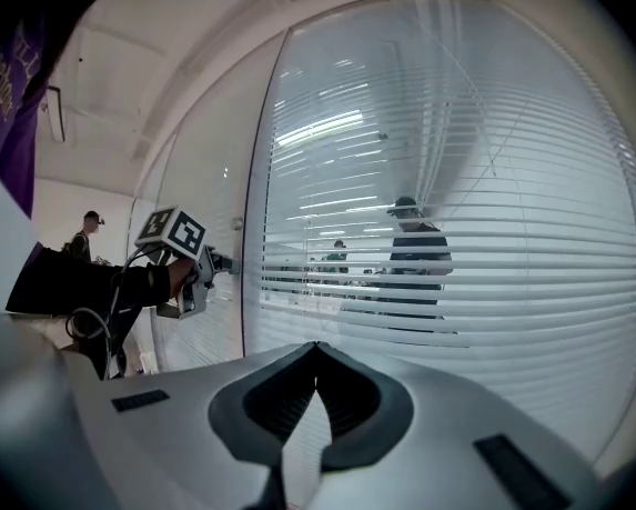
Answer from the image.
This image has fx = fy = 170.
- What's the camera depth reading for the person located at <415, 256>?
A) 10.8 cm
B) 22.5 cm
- B
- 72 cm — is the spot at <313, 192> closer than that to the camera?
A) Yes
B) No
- A
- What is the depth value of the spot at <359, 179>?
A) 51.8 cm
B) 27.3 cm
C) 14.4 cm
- B
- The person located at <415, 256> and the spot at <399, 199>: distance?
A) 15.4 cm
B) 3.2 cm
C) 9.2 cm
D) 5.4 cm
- C
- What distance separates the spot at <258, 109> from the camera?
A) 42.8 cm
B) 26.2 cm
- A
